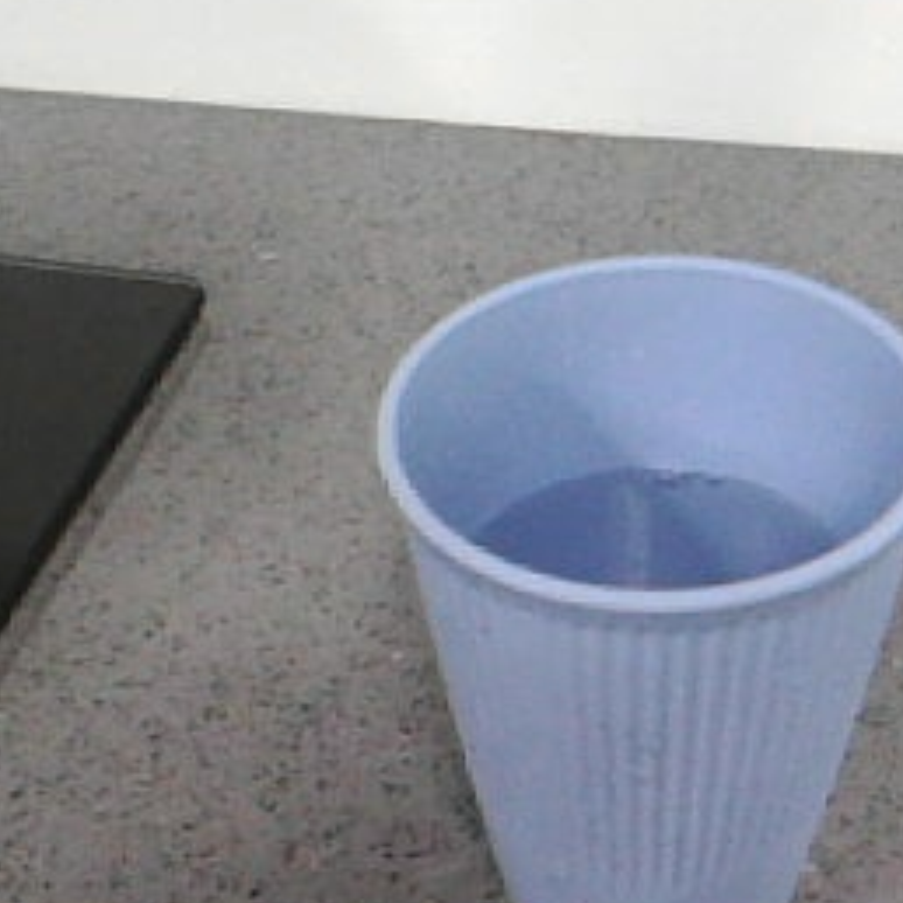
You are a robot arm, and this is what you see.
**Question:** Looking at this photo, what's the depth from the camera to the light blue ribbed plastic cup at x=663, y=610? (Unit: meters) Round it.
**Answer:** about 0.22 m

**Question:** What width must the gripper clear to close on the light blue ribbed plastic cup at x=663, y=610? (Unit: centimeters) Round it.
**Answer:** about 7 cm

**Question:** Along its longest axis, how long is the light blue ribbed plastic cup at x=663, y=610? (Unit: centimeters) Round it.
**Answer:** about 11 cm

